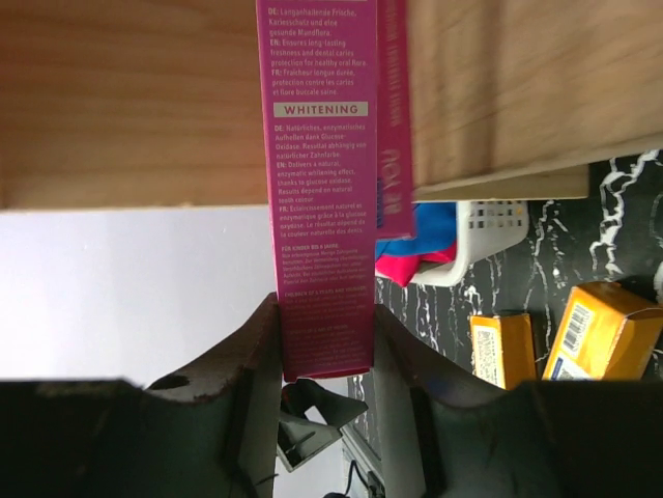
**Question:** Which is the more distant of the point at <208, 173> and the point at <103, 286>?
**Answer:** the point at <103, 286>

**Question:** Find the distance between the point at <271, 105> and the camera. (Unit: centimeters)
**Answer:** roughly 11.2 centimeters

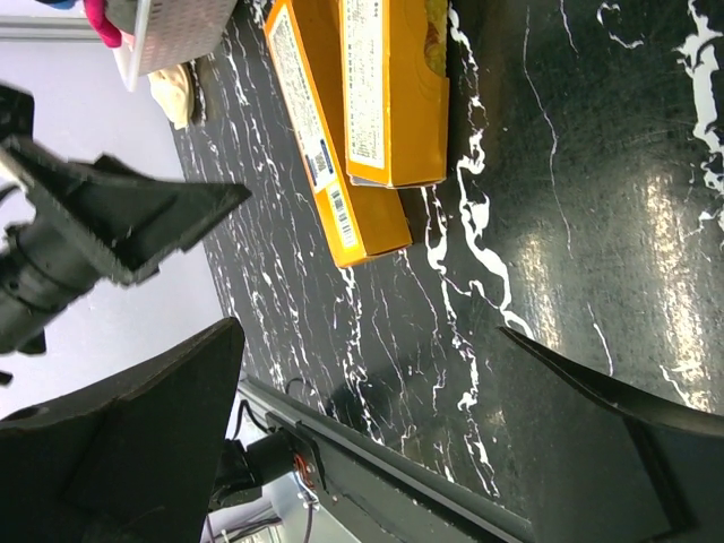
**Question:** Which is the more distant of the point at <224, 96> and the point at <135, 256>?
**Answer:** the point at <224, 96>

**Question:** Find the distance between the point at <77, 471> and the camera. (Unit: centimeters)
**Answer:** roughly 6.7 centimeters

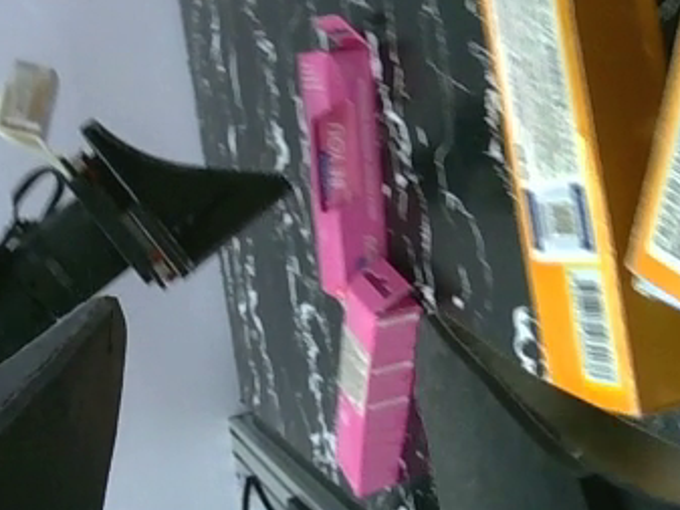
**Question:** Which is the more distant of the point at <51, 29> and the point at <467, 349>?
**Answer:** the point at <51, 29>

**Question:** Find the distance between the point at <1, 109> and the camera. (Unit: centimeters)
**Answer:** roughly 43.9 centimeters

